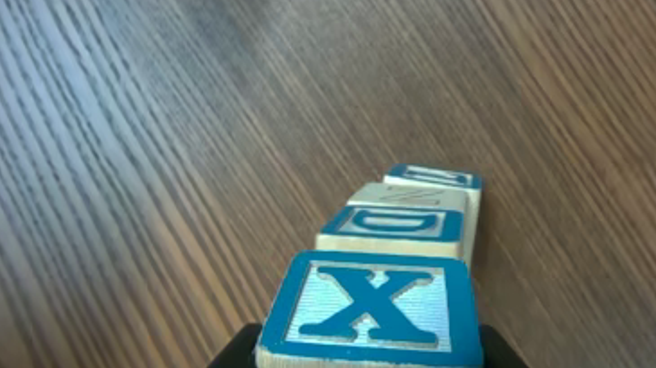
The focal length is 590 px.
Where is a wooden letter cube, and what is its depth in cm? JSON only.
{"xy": [367, 356], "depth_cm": 7.7}
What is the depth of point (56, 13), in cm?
22.9
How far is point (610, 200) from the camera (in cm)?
19.5
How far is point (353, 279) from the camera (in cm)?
9.3
